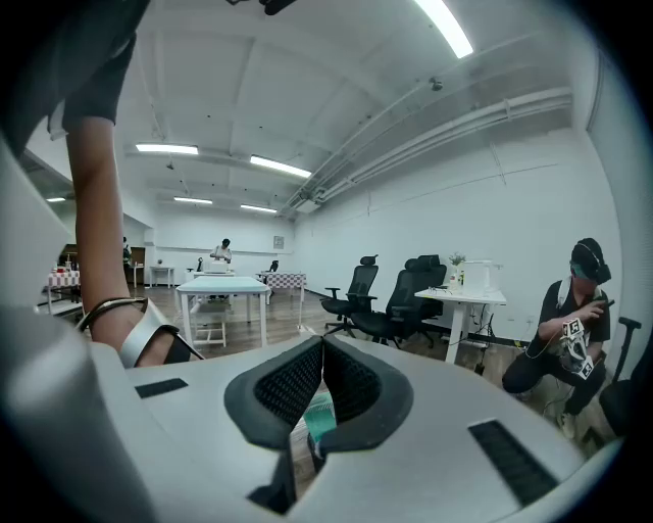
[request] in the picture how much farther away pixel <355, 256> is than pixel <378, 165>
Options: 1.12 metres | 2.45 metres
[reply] 1.12 metres
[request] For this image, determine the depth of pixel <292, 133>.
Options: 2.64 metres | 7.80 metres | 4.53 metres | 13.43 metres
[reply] 2.64 metres
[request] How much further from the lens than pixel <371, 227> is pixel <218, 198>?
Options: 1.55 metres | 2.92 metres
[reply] 1.55 metres
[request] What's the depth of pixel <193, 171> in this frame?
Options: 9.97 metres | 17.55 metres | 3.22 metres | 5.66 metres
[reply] 3.22 metres
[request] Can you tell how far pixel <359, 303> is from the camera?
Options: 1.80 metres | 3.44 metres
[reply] 1.80 metres
